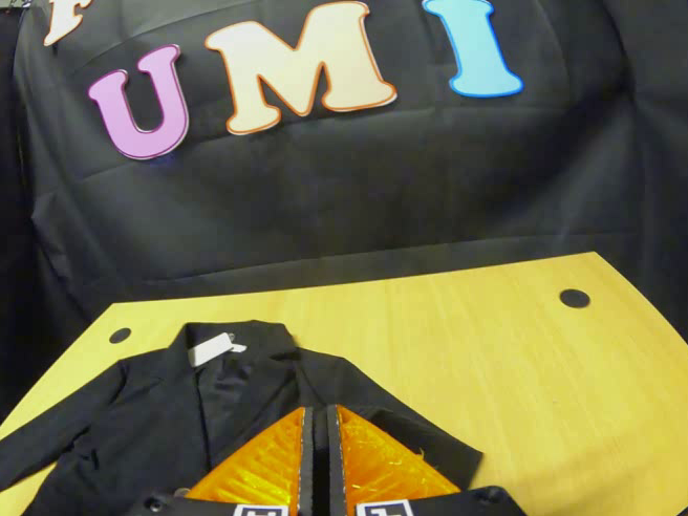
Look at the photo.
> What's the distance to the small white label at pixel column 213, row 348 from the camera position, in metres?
The depth is 0.495 metres.
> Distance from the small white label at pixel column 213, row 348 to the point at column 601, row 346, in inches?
Around 22.9 inches, point to point.
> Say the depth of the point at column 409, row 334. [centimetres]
It's roughly 48.1 centimetres from the lens.
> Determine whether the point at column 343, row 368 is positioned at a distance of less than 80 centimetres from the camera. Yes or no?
yes
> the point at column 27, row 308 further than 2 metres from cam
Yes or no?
no
